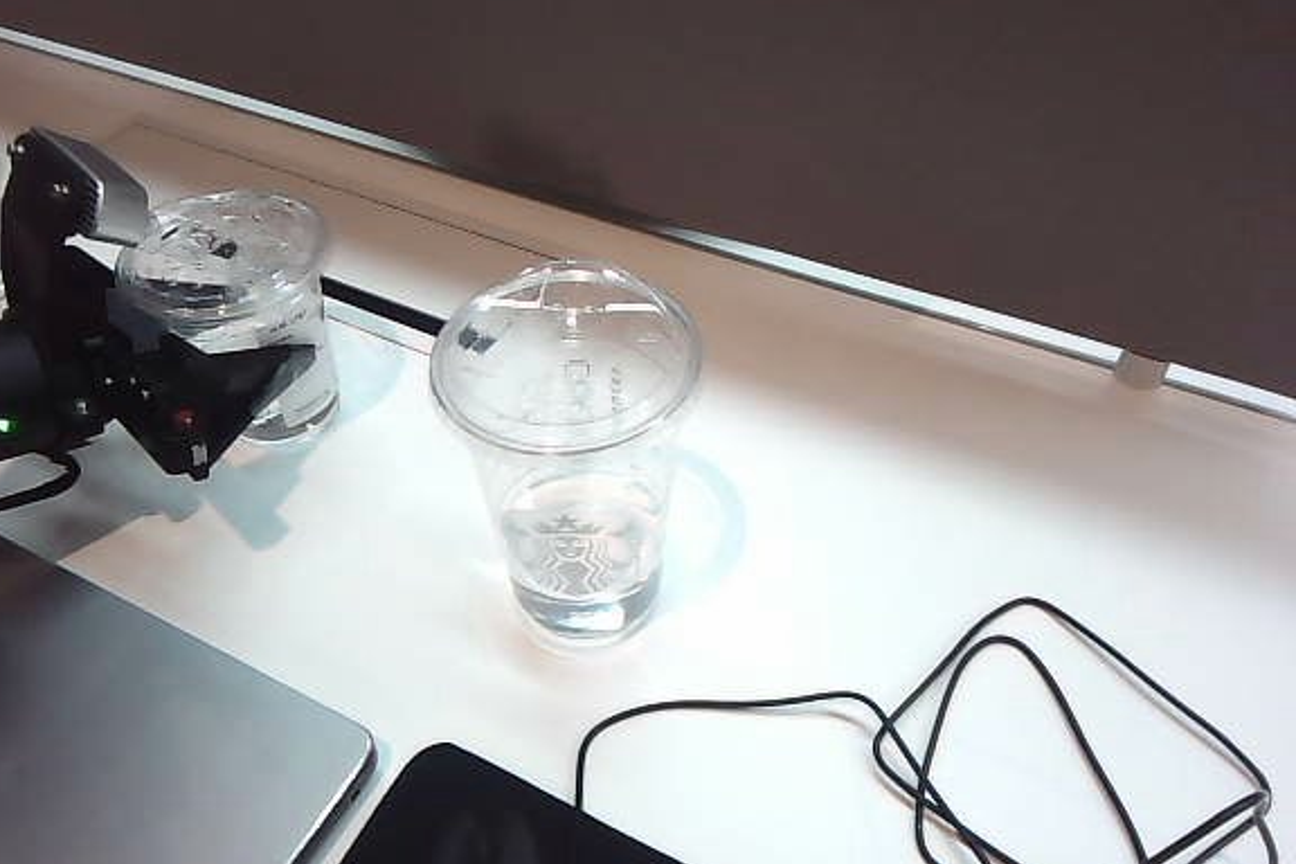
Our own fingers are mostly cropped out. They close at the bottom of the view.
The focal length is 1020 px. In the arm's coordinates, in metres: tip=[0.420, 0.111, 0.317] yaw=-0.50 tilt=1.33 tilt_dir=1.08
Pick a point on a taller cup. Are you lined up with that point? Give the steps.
Taller cup: at (568, 367)
Where the gripper would land if lowered straight down: below the image
Offset right in the image ≈ -0.007 m
Offset up in the image ≈ 0.229 m
Image right, in the arm's axes = (cos(yaw), sin(yaw)) = (cos(-0.50), sin(-0.50)) = (0.878, -0.479)
Image up, in the arm's axes = (-sin(yaw), cos(yaw)) = (0.479, 0.878)
Move = offset right * image right + offset up * image up = -0.007 * (0.878, -0.479) + 0.229 * (0.479, 0.878) = (0.104, 0.204) m
New position = tip + move = (0.420, 0.111) + (0.104, 0.204) = (0.524, 0.315) m
Length of the move = sqrt(0.104^2 + 0.204^2) = 0.229 m
Lined up (within 0.02 m)? 0.229 >= 0.02, so no
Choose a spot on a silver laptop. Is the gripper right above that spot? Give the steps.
Silver laptop: at (122, 793)
Where the gripper would land if lowered straight down: below the image
Offset right in the image ≈ -0.177 m
Offset up in the image ≈ 0.140 m
Image right, in the arm's axes = (cos(yaw), sin(yaw)) = (cos(-0.50), sin(-0.50)) = (0.878, -0.479)
Image up, in the arm's axes = (-sin(yaw), cos(yaw)) = (0.479, 0.878)
Move = offset right * image right + offset up * image up = -0.177 * (0.878, -0.479) + 0.140 * (0.479, 0.878) = (-0.088, 0.208) m
New position = tip + move = (0.420, 0.111) + (-0.088, 0.208) = (0.332, 0.319) m
Length of the move = sqrt((-0.088)^2 + 0.208^2) = 0.226 m
Lined up (within 0.02 m)? 0.226 >= 0.02, so no
